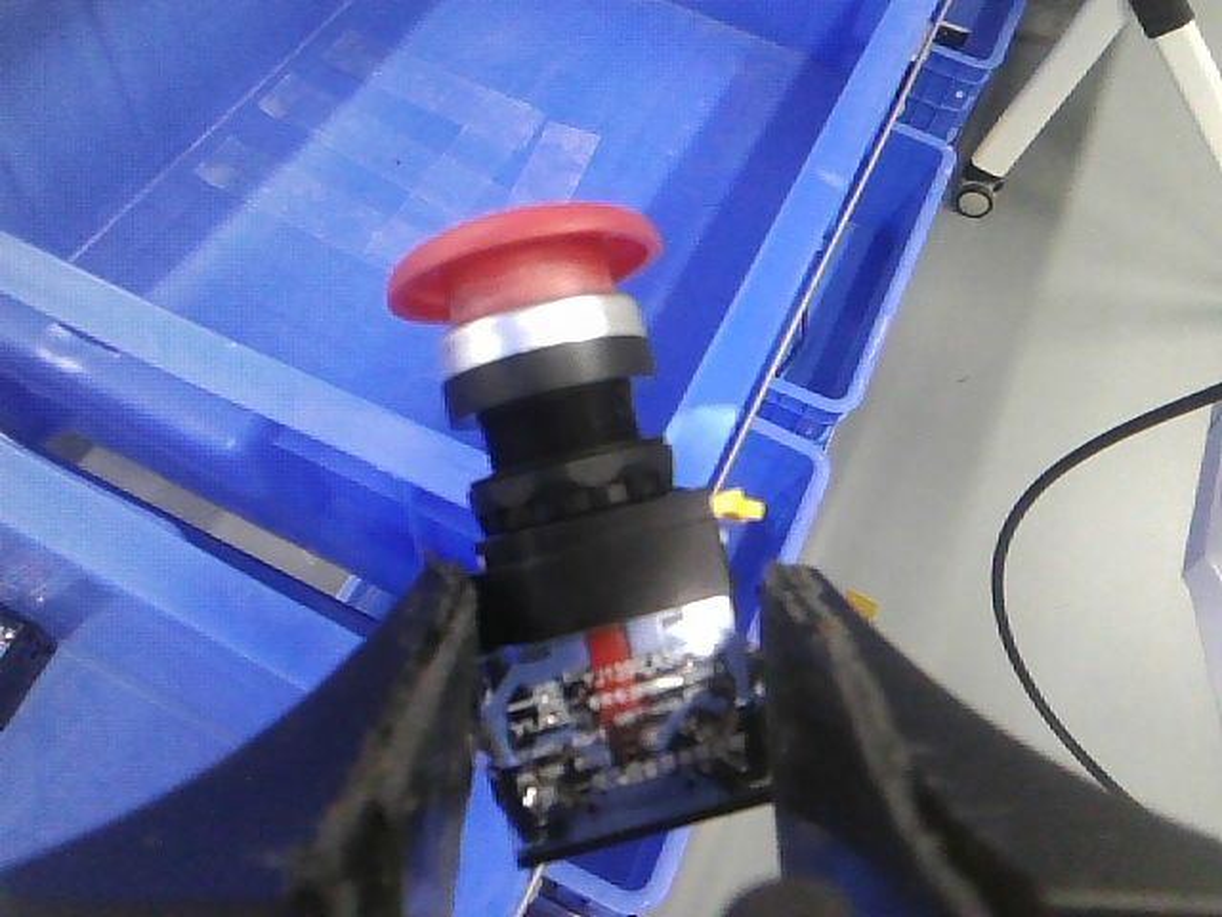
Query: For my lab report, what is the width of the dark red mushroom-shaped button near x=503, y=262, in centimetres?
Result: 1.2 centimetres.
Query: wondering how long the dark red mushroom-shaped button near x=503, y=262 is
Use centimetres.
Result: 3.6 centimetres.
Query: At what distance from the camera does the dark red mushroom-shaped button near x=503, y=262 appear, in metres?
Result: 0.120 metres.
